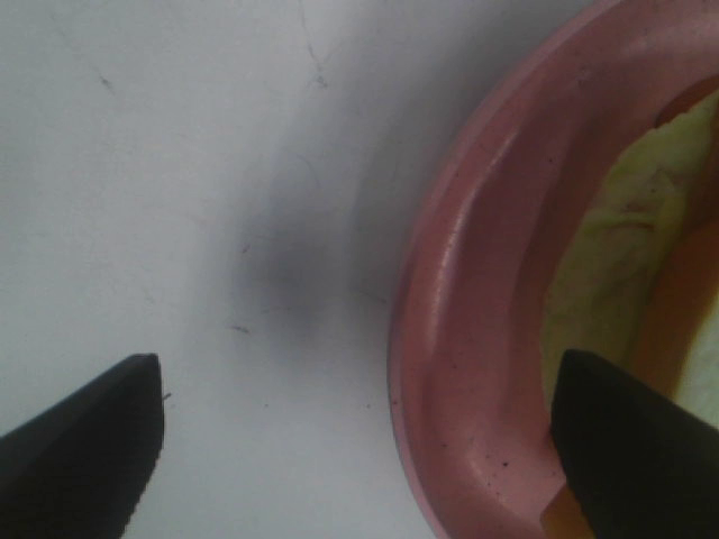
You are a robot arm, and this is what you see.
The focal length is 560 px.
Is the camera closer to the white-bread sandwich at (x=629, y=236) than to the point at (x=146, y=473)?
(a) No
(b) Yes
a
